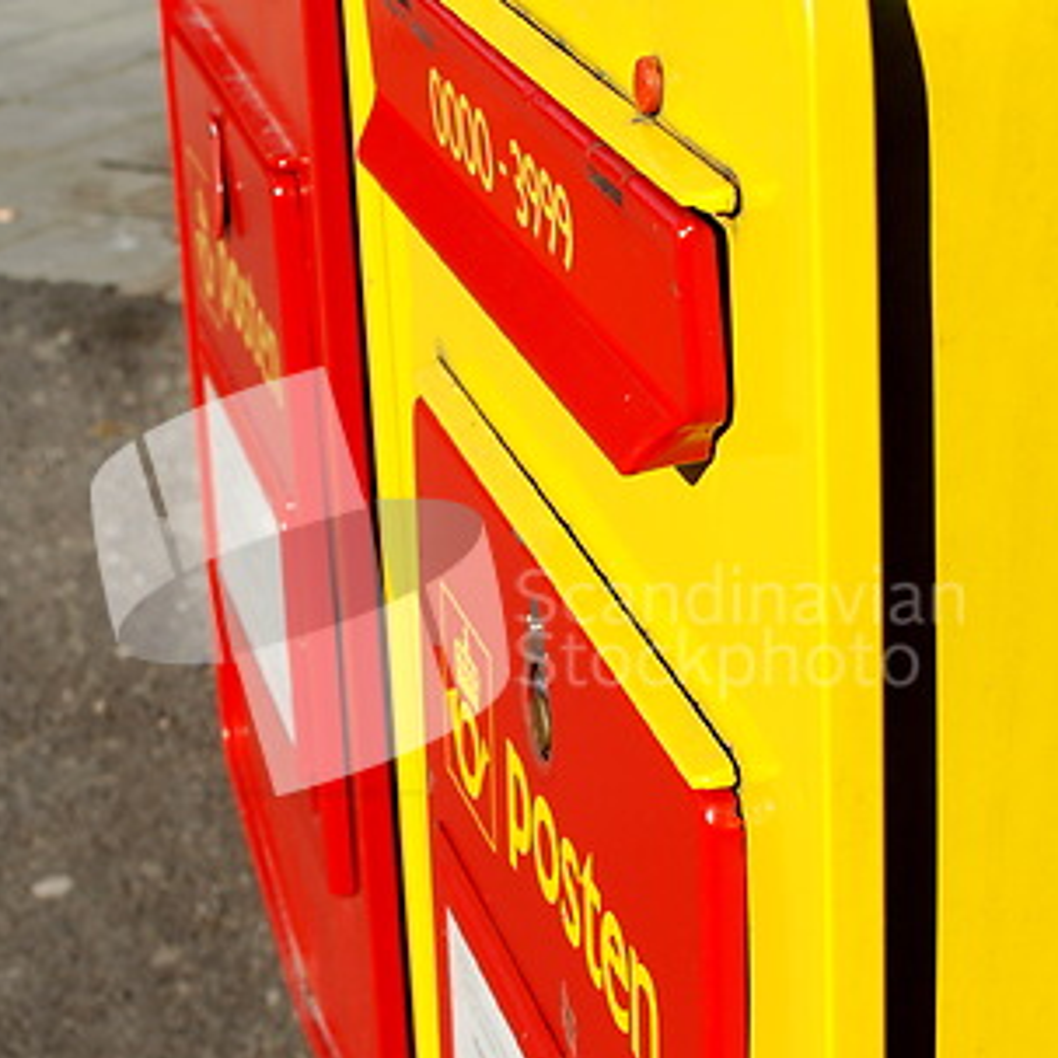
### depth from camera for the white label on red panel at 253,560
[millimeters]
Approximately 1852 mm.

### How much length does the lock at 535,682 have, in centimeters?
About 5.6 cm.

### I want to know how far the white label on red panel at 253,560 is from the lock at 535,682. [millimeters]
About 505 mm, straight-line.

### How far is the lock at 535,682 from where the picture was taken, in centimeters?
Approximately 136.7 cm.

